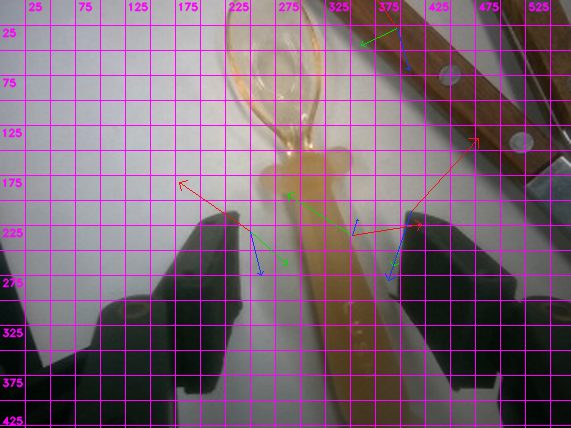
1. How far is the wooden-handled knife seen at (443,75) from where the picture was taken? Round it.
approximately 11 cm
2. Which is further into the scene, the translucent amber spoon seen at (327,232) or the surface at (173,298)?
the translucent amber spoon seen at (327,232)
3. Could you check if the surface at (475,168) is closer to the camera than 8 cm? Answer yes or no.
no
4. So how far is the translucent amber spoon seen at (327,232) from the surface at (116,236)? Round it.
approximately 7 cm
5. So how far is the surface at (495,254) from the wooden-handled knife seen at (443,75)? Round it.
approximately 5 cm
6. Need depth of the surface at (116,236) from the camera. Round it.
approximately 12 cm
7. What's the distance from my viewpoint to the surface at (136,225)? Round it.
approximately 12 cm
